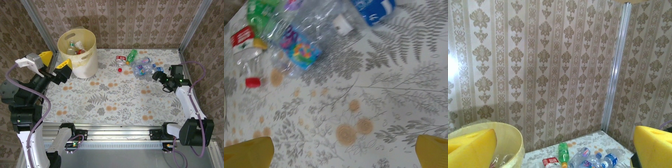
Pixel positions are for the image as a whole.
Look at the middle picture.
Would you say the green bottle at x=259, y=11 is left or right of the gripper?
Left for the green bottle at x=259, y=11.

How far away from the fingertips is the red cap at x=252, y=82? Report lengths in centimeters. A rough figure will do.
Looks like 33 cm.

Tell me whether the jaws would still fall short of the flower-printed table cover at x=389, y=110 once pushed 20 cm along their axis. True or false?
False

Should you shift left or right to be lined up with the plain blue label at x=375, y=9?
The answer is right.

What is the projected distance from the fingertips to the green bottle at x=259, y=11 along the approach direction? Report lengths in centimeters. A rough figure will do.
28 cm in the pointing direction.

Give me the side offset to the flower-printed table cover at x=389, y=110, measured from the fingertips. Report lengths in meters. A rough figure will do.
0.07 m to the right, more or less.

